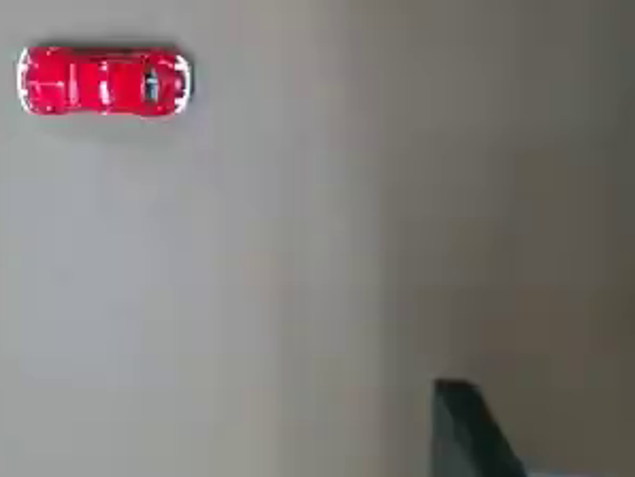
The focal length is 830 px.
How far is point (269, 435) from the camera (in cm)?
61.8
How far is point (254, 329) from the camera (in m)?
0.604
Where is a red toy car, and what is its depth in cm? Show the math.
Position in the image: (60, 81)
Endpoints: (17, 80), (190, 83)
Size in the image = √((190 − 17)² + (83 − 80)²) = 173 px
True size ≈ 11.7 cm
Distance = focal length × true size ÷ size in the image = 830 × 11.7 ÷ 173 = 56.1 cm
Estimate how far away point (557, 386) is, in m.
0.608
